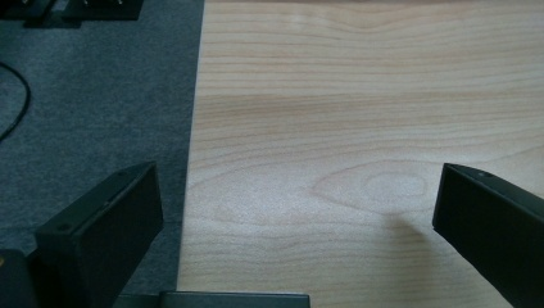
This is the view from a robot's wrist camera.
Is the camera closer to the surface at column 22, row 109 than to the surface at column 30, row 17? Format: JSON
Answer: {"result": true}
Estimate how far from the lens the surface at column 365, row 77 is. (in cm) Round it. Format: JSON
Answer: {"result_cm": 14}
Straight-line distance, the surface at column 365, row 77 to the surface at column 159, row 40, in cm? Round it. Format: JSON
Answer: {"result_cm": 113}
